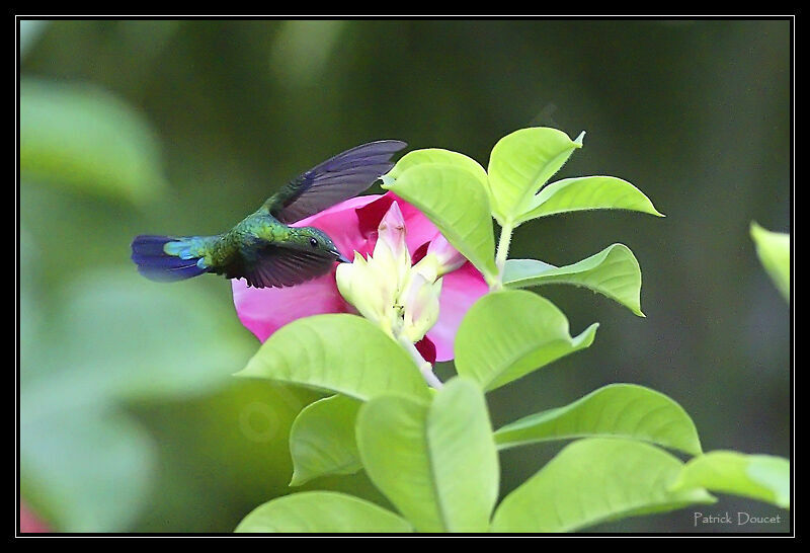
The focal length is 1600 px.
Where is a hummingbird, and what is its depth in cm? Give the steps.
Location: (271, 229)
Endpoints: (148, 278), (405, 146)
Size in the image = √((405 - 148)² + (278 - 146)²) = 289 px
Real size ≈ 12.9 cm
Depth = focal length × real size / size in the image = 1600 × 12.9 / 289 = 71.4 cm
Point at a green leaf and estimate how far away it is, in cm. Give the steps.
Location: (595, 487)
Endpoints: (498, 507), (678, 471)
Size in the image = √((678 - 498)² + (507 - 471)²) = 184 px
Real size ≈ 6.1 cm
Depth = focal length × real size / size in the image = 1600 × 6.1 / 184 = 53.0 cm
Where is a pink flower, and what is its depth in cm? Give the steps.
Location: (362, 241)
Endpoints: (233, 286), (474, 267)
Size in the image = √((474 - 233)² + (286 - 267)²) = 242 px
Real size ≈ 10.4 cm
Depth = focal length × real size / size in the image = 1600 × 10.4 / 242 = 68.8 cm
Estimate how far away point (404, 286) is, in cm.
65.1
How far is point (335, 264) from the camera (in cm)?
66.7
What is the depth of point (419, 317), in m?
0.64
